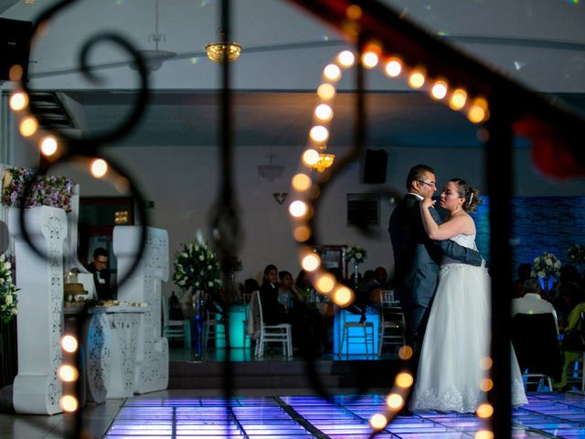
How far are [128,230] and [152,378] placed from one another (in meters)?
1.41

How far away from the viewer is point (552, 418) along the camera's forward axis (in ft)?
17.7

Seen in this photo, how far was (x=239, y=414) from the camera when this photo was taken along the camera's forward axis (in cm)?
574

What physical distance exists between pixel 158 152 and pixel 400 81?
21.1 ft

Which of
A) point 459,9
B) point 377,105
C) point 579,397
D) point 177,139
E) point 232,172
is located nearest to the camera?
point 232,172

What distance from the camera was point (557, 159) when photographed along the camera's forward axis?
2.61 feet

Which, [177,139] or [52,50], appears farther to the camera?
[177,139]

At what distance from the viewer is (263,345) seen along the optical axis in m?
11.3

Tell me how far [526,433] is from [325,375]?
5.31 m

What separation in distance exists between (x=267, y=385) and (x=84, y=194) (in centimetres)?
585

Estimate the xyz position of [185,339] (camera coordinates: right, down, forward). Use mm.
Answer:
(-1513, 1693, 12898)

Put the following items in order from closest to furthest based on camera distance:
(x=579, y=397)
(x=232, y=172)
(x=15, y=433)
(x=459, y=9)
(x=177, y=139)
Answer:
(x=232, y=172) → (x=15, y=433) → (x=579, y=397) → (x=459, y=9) → (x=177, y=139)

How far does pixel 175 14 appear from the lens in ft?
30.2

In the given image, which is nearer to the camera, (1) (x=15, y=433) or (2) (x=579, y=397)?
(1) (x=15, y=433)

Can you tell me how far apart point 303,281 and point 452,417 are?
6606 millimetres

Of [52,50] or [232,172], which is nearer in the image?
[232,172]

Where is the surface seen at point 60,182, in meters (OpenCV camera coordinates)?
(-1.73, -0.28, 6.84)

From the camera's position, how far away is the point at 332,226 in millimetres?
15094

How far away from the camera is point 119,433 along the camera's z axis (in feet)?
16.1

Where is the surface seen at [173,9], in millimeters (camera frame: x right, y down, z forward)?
(-1196, -2103, 9180)

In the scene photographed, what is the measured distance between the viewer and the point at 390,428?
4.84 metres

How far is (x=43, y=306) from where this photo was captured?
6.36 metres

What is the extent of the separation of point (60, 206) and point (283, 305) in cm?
501
